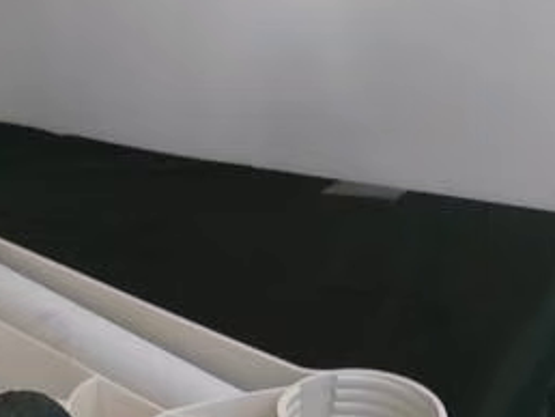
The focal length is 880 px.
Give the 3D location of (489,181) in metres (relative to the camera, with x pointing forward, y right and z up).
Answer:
(0.678, 0.161, 0.019)

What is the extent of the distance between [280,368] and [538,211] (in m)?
0.36

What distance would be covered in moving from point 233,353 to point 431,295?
183 mm

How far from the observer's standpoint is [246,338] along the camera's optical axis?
43.8 centimetres

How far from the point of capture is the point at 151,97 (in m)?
0.84

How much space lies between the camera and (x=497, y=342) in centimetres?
43.6

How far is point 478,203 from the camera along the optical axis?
0.65m

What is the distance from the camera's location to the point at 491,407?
0.38 metres

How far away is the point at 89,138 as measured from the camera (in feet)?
2.84

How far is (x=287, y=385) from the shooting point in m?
0.32

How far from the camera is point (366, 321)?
0.46 metres

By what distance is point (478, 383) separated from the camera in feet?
1.30

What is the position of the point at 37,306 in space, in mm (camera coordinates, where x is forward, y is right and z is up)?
(398, -110, -45)

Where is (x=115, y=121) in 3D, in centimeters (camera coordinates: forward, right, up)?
(86.4, -15.7, 8.2)

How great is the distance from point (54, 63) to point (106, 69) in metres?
0.06
